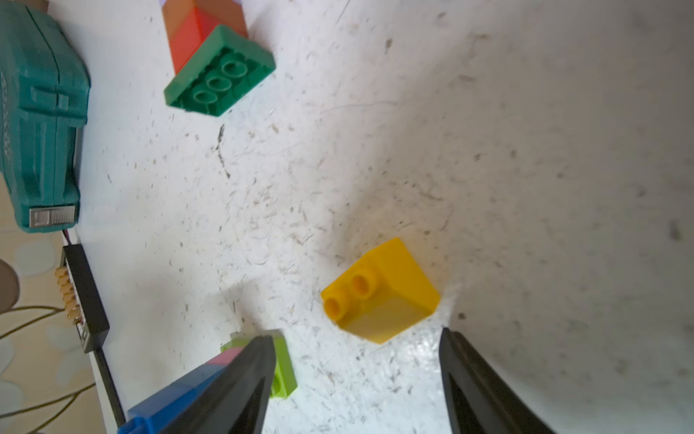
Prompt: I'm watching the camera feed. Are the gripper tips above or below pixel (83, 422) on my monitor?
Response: above

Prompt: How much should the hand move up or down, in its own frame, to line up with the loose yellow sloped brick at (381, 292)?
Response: 2.3 cm up

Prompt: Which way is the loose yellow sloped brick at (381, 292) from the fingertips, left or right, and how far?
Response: 1.0 cm right

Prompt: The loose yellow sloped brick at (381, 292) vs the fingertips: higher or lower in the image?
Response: higher

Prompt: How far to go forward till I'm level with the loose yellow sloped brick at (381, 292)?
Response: 0.6 cm

